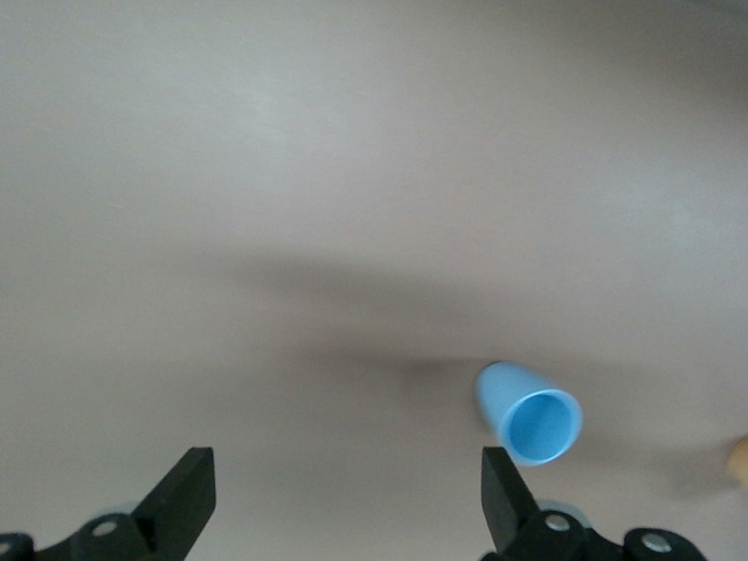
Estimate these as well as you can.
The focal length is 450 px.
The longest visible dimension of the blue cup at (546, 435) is 11.6 cm.
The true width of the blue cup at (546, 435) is 7.9 cm.
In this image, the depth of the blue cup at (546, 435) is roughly 47.1 cm.
